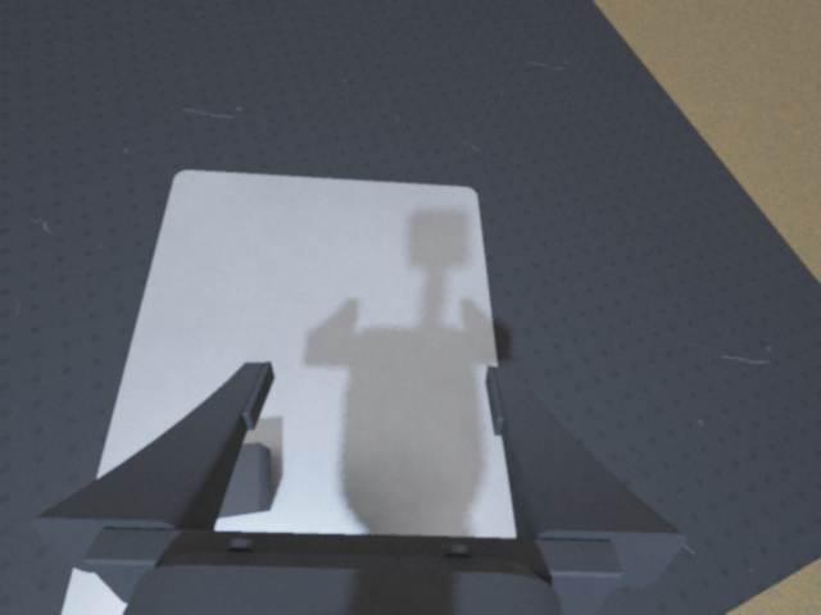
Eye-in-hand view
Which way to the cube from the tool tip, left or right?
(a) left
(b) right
a
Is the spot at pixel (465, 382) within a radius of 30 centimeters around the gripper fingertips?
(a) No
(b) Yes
b
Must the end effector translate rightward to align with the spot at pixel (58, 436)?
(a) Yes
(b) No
b
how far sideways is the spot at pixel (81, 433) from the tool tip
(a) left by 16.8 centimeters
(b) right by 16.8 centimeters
a
